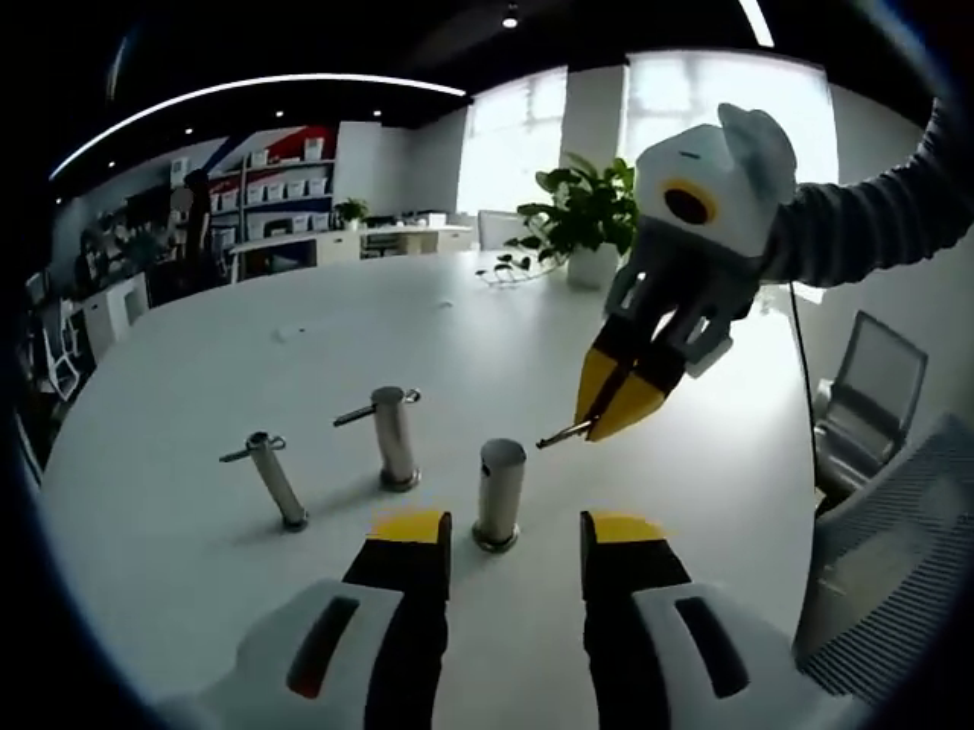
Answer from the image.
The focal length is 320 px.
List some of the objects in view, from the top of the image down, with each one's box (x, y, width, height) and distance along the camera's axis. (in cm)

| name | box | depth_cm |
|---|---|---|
| white storage box | [304, 137, 20, 24] | 333.7 |
| green potted plant | [495, 154, 143, 135] | 67.6 |
| white storage box | [307, 178, 20, 18] | 367.9 |
| white storage box | [286, 179, 20, 20] | 343.4 |
| green potted plant | [335, 198, 33, 32] | 263.1 |
| gray mesh office chair | [478, 210, 52, 41] | 161.3 |
| white storage box | [247, 222, 18, 18] | 329.0 |
| white desk | [228, 225, 245, 58] | 234.3 |

